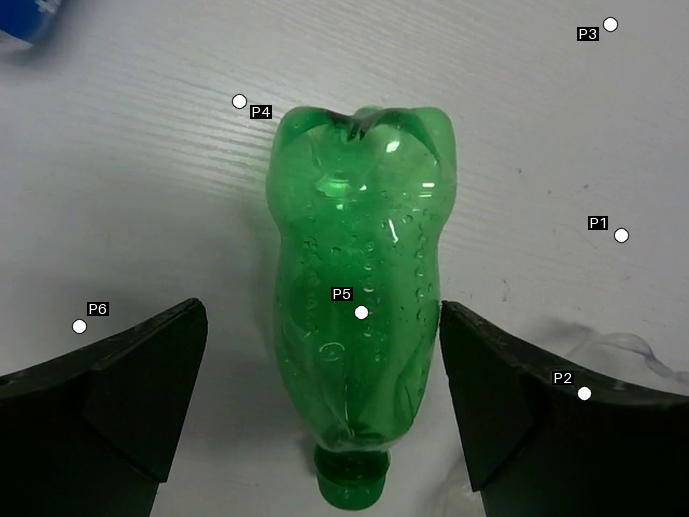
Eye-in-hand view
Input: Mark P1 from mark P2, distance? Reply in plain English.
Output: The 3D distance between mark P1 and mark P2 comes to 18.0 cm.
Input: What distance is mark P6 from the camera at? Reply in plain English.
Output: Relative to the camera, mark P6 sits at a depth of 16.8 cm.
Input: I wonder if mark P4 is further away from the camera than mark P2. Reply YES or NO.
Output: YES
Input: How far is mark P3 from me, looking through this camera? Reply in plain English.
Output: The distance between the lens and mark P3 is 19.2 cm.
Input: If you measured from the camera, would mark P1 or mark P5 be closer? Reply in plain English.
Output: Between mark P1 and mark P5, the one more in the foreground is mark P5.
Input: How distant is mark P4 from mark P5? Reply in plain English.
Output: Going straight from mark P5 to mark P4 covers 9.9 cm.
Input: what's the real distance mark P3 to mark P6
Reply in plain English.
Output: Measured point to point, mark P3 and mark P6 are 26.7 cm apart.
